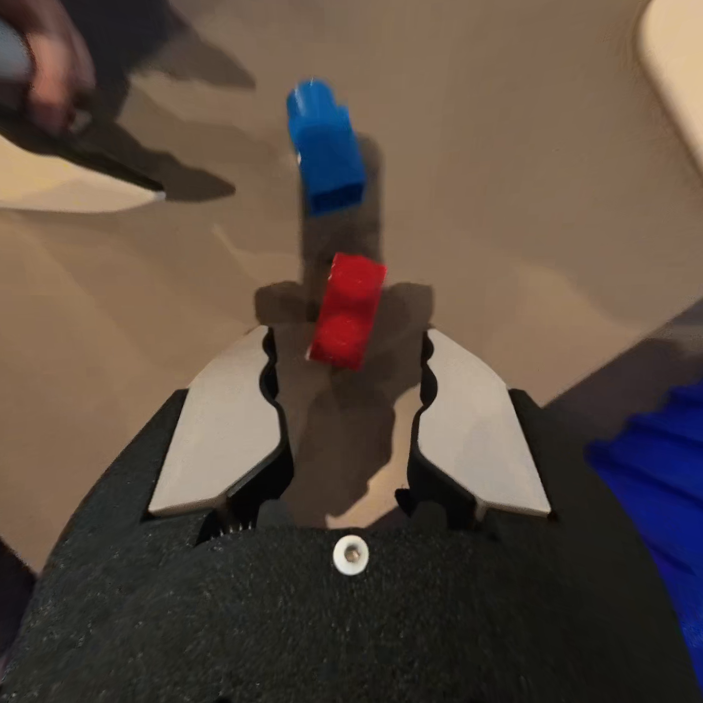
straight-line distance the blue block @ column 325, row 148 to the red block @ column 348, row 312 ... 8.3 cm
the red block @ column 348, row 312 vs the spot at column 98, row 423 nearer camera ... the red block @ column 348, row 312
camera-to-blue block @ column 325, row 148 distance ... 14.9 cm
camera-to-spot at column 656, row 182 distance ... 18.8 cm
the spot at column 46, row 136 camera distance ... 9.4 cm
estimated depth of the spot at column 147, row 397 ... 18.9 cm
